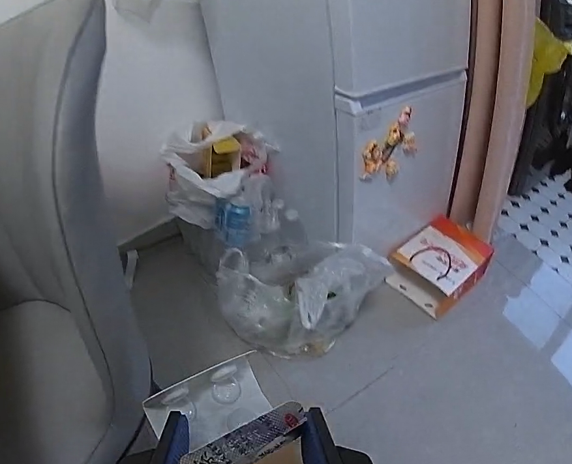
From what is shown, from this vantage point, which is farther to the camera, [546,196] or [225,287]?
[546,196]

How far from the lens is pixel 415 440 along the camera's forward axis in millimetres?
779

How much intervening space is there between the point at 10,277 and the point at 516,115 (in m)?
1.18

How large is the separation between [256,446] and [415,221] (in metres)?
1.08

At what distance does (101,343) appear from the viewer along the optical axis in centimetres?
37.6

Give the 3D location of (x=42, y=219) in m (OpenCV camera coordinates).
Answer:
(-0.208, -0.020, 0.301)

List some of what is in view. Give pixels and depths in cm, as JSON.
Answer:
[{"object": "silver wrapper", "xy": [242, 447], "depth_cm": 9.7}]

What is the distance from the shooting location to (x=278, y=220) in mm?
1037

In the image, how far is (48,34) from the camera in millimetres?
310

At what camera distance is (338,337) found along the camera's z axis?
3.301 ft

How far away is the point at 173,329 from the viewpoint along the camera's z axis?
1053mm

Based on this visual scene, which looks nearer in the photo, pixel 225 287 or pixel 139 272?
pixel 225 287

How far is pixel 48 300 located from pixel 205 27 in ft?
2.73

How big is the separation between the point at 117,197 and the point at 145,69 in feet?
1.36

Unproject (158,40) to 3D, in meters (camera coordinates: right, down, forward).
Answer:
(-0.326, -0.543, 0.976)

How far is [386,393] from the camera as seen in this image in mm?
877

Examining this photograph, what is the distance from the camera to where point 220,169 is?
1.09 m

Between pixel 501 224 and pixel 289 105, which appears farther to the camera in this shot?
pixel 501 224
